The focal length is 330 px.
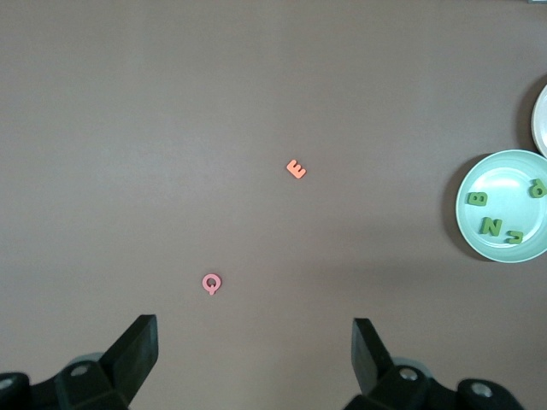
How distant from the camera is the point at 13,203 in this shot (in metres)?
0.60

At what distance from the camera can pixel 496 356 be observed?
0.61 meters

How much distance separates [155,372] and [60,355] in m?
0.18

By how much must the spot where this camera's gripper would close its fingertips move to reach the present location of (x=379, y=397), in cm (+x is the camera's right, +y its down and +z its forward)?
(3.9, -1.0, -7.4)

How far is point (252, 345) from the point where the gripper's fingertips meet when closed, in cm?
49.2

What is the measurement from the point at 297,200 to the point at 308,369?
0.32 metres

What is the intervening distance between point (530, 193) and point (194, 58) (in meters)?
0.65

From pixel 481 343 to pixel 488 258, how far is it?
16.1 centimetres

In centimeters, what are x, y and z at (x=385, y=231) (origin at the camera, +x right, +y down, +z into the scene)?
(19.8, 4.1, 60.3)

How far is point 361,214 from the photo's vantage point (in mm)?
602

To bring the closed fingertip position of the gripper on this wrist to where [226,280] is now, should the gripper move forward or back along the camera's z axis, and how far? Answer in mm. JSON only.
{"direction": "forward", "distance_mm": 445}

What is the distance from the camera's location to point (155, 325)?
0.15 meters

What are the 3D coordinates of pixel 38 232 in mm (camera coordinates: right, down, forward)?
(-439, 45, 607)

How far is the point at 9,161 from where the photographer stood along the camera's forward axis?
0.60 m

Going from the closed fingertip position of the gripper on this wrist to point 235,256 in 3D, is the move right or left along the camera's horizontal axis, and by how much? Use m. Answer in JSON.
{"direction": "left", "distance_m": 0.064}

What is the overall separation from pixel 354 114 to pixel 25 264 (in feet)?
2.18

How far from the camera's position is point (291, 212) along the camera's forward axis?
0.60m

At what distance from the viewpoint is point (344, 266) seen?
0.61 metres

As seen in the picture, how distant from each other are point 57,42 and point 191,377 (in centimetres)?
65.9

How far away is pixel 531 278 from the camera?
0.61 meters

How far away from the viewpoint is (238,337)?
2.018ft

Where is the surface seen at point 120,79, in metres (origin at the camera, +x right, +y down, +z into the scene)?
(-0.281, -0.232, 0.592)
